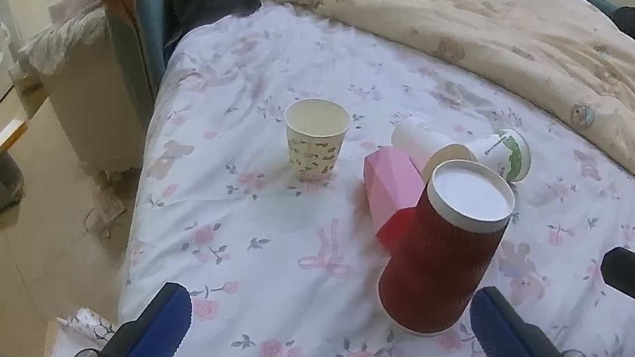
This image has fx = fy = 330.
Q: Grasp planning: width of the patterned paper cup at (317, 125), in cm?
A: About 5.9 centimeters.
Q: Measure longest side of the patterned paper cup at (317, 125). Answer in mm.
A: Around 87 millimeters, longest side.
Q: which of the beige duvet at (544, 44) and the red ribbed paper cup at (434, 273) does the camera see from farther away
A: The beige duvet, it's more distant.
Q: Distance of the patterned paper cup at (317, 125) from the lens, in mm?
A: I'd say 338 millimeters.
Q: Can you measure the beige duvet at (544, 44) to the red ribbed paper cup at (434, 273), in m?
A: Close to 0.709 meters.
